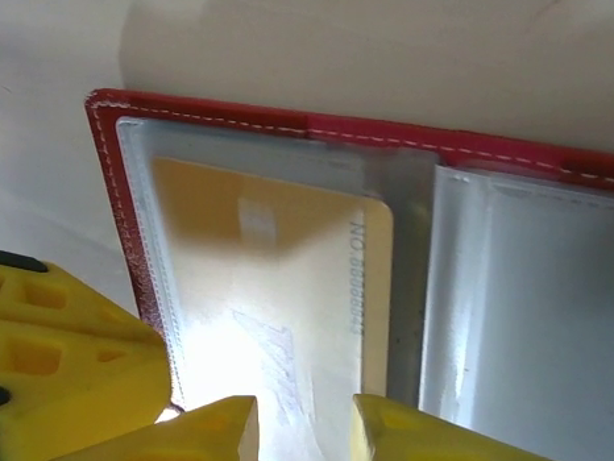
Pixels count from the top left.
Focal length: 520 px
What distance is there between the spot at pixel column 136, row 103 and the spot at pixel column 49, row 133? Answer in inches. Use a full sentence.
From the spot at pixel column 136, row 103 to the spot at pixel column 49, row 133 it is 1.7 in.

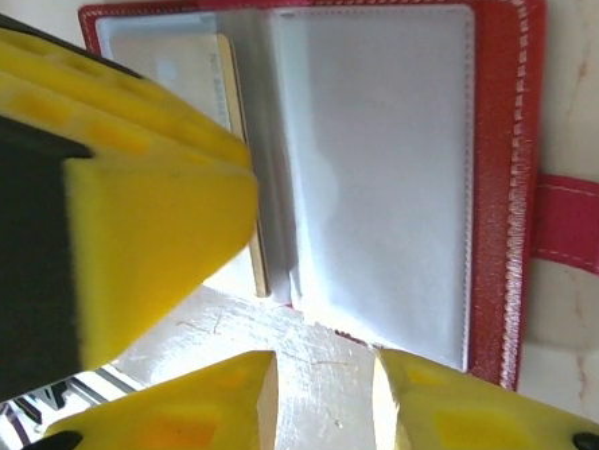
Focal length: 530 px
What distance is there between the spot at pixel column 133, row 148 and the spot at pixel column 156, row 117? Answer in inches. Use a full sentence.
From the spot at pixel column 133, row 148 to the spot at pixel column 156, row 117 it is 0.9 in.

